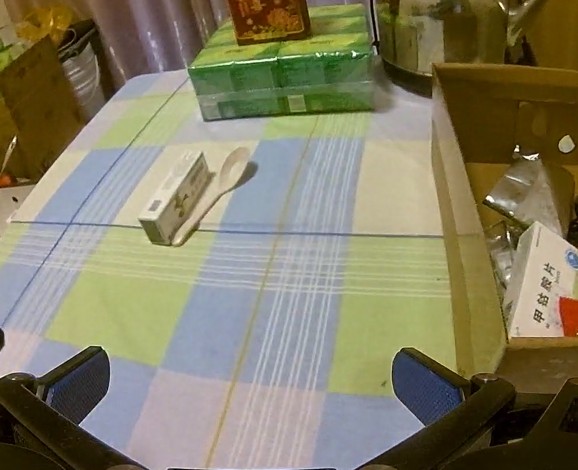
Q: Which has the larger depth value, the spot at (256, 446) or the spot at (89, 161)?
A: Farther: the spot at (89, 161)
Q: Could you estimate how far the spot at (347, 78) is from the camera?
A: It's 557 mm away.
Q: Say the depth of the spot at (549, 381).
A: It's about 198 mm away.
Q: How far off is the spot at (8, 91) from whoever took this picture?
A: The camera is 1031 mm from the spot at (8, 91).
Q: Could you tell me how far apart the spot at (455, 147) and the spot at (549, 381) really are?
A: Roughly 182 mm in a straight line.
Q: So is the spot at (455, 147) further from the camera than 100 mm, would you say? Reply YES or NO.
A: YES
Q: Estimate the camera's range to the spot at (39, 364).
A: Approximately 360 mm.
